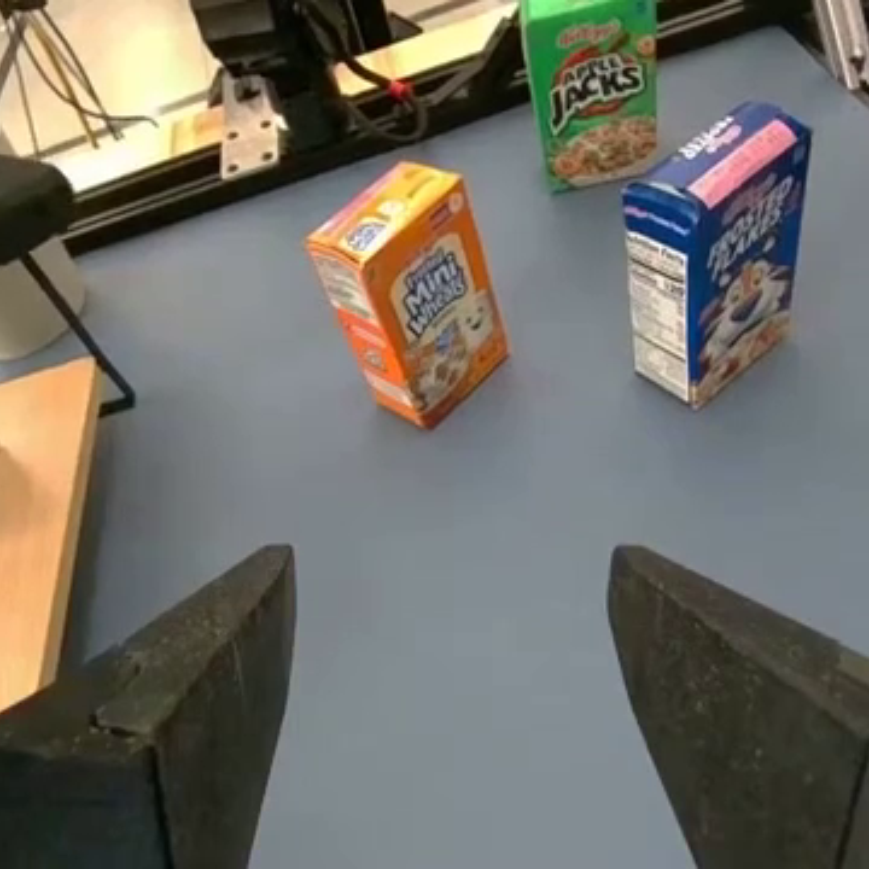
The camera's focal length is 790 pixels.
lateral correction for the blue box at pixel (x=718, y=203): right by 0.12m
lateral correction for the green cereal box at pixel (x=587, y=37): right by 0.11m
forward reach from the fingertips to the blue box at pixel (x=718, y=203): 0.23m
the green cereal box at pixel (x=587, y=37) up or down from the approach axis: up
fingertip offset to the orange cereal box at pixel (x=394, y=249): left by 0.01m, up by 0.02m, forward by 0.27m
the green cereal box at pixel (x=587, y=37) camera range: 0.45m
